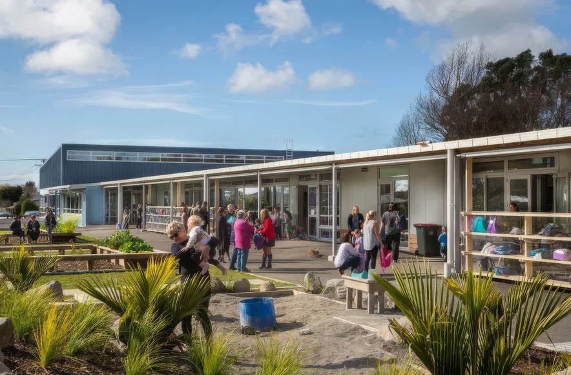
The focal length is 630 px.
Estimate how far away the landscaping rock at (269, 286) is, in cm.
1093.0
